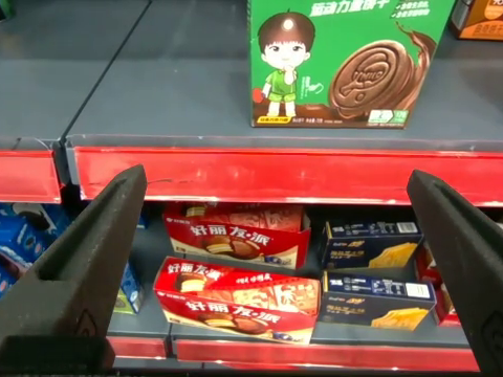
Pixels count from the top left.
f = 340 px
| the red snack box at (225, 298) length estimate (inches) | 9 |
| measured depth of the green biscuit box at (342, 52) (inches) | 8 |
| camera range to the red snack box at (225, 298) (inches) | 19 |
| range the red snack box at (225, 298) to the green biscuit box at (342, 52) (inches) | 15 |
